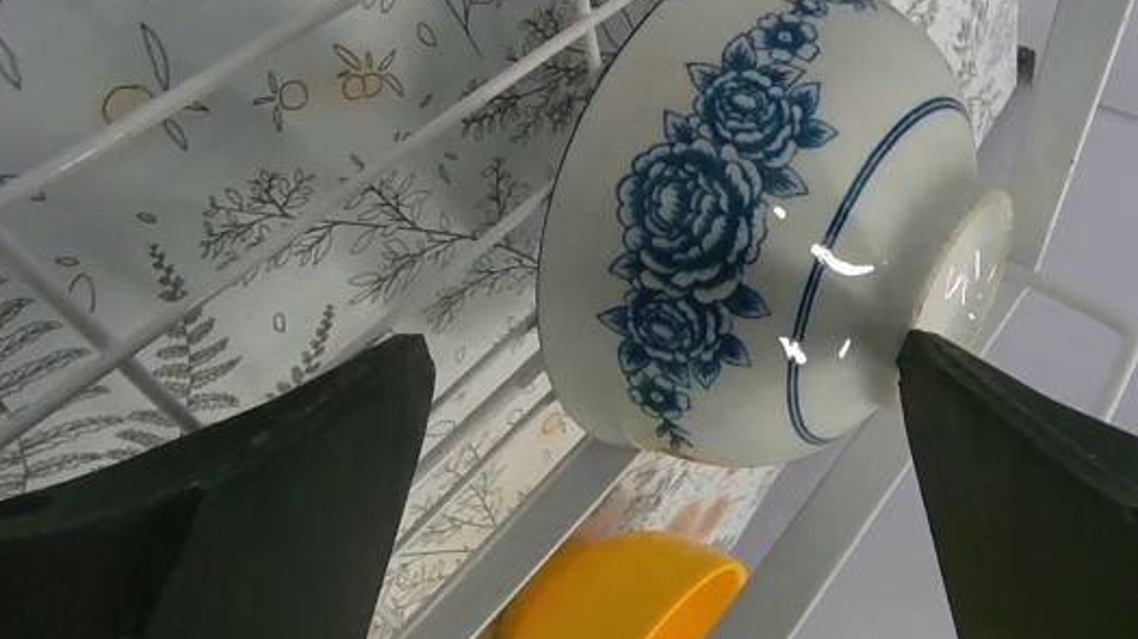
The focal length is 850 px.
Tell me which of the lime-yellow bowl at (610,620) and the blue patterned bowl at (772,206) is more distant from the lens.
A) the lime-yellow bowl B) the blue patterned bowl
A
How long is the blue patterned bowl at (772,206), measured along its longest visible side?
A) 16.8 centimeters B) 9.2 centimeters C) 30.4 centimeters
B
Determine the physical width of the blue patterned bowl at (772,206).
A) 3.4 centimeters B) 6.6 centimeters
B
